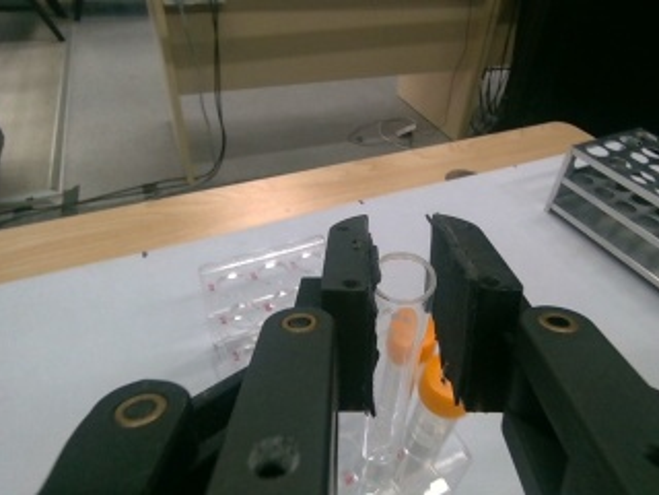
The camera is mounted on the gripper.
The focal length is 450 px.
Along the camera's viewing axis, pixel <141, 48> is 9 feet out.
Depth comparison of pixel <365, 36> and pixel <85, 227>: the farther is pixel <365, 36>.
Between pixel <279, 114> and pixel <587, 364>, the greater distance from the camera belongs to pixel <279, 114>.
The photo places pixel <87, 203> at a depth of 5 feet.
The vector from pixel <85, 227> to pixel <279, 114> has a length of 6 feet.
The distance separating pixel <25, 75> and pixel <141, 48> is roughly 2 feet.
Pixel <25, 75> lies at roughly 8 feet from the camera.
